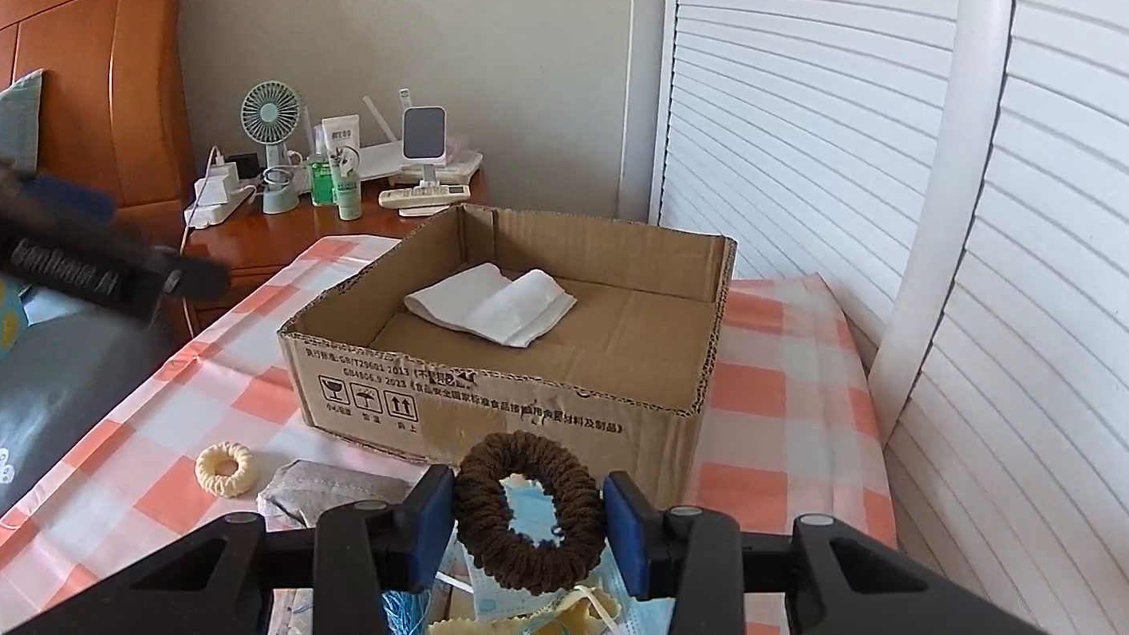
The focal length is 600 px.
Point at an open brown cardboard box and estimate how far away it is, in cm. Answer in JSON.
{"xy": [503, 400], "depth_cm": 30.7}
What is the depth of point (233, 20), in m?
0.871
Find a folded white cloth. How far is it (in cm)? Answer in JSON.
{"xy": [491, 306], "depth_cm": 46.0}
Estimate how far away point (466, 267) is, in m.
0.560
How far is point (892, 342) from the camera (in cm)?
40.8
